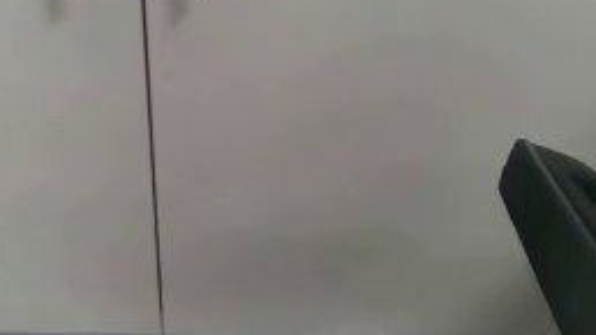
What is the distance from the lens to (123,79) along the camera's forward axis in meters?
0.521

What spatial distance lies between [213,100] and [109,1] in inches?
4.27

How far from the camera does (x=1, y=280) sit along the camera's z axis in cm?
66.3

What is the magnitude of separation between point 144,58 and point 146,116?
53mm

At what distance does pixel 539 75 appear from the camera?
565 mm

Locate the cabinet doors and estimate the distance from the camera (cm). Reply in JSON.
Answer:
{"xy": [361, 82], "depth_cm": 55.0}

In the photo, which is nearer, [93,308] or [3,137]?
[3,137]

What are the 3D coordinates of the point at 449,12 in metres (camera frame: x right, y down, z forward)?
(0.095, -0.100, 0.517)

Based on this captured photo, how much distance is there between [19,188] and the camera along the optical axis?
22.98 inches

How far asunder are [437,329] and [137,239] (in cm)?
32.9

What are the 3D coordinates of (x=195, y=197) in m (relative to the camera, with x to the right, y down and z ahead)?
(-0.086, 0.024, 0.616)

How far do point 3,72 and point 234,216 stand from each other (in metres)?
0.227

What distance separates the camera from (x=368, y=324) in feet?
2.533

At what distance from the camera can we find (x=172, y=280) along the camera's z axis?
70.3 cm

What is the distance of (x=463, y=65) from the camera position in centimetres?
55.1

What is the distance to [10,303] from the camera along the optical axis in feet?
2.255

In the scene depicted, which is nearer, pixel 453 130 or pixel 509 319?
pixel 453 130

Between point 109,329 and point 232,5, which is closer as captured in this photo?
point 232,5
